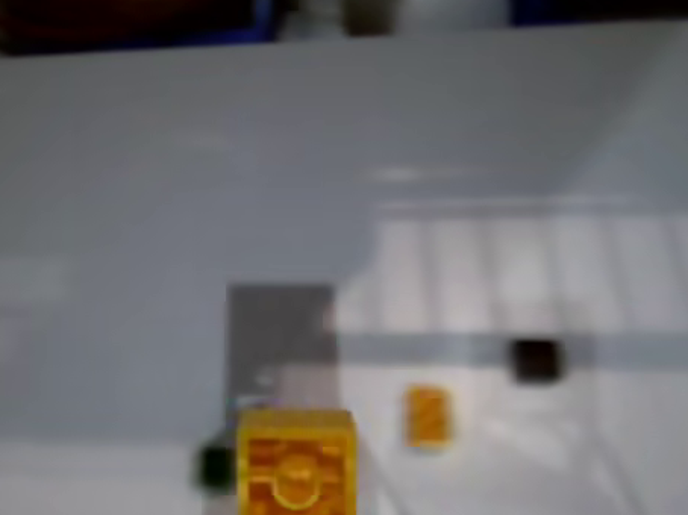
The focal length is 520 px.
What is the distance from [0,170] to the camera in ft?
0.97

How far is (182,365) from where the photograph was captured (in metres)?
0.24

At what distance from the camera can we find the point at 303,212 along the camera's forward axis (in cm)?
26.7

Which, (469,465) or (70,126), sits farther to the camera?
(70,126)

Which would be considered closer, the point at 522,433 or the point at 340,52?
the point at 522,433

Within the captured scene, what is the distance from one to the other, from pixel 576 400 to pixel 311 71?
0.713ft

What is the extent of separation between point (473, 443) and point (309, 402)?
70 mm

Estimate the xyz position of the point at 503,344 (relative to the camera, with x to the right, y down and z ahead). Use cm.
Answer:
(7.0, 3.8, 23.1)

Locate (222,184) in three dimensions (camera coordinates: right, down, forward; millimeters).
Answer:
(-65, -39, 279)

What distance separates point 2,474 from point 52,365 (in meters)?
0.05

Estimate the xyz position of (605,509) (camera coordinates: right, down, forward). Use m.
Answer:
(0.099, 0.096, 0.201)

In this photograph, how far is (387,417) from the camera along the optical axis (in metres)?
0.22

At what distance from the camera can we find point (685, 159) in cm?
25.9

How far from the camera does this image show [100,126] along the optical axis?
0.30 m

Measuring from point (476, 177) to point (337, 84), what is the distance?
0.10 meters

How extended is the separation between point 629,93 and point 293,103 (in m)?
0.17

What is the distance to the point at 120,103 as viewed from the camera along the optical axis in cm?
30.8

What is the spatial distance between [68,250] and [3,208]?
0.05 metres

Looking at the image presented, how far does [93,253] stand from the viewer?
0.27 metres

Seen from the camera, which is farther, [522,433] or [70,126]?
[70,126]

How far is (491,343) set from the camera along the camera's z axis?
0.761ft
